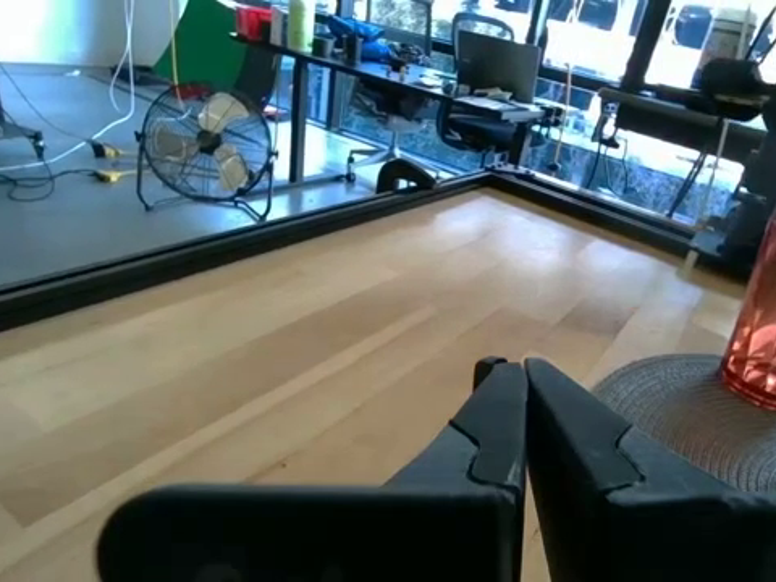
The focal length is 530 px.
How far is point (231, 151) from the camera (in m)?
2.80
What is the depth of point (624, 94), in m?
1.07
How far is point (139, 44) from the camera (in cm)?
454.9
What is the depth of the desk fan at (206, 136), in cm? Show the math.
Real size ~ 61.2 cm
Edge pixels: (200, 201), (211, 89)
Size in pixels = sqrt((211 - 200)**2 + (201 - 89)**2) = 113 px
Distance from the camera = focal length * real size / size in pixels = 530 * 61.2 / 113 = 287.0 cm
